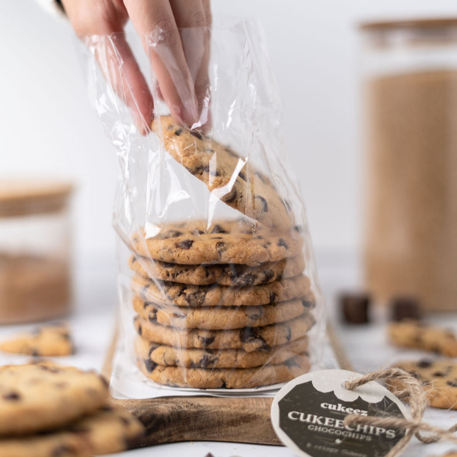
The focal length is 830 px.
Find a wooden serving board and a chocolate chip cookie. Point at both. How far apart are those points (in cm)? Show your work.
Wooden serving board: at (206, 414), depth ~ 37.6 cm
Chocolate chip cookie: at (225, 336), depth ~ 38.5 cm
Offset across the image ~ 3.6 cm
Depth offset = 38.5 - 37.6 = 0.9 cm
Straight-line distance = sqrt(offset across the image**2 + depth offset**2) = sqrt(3.6**2 + 0.9**2) = 3.7 cm
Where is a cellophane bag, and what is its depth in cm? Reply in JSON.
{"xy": [207, 225], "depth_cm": 39.4}
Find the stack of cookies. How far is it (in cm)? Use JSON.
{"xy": [221, 281], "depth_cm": 38.4}
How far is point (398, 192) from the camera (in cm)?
58.1
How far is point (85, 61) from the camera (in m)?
0.42
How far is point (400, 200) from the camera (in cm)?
58.0
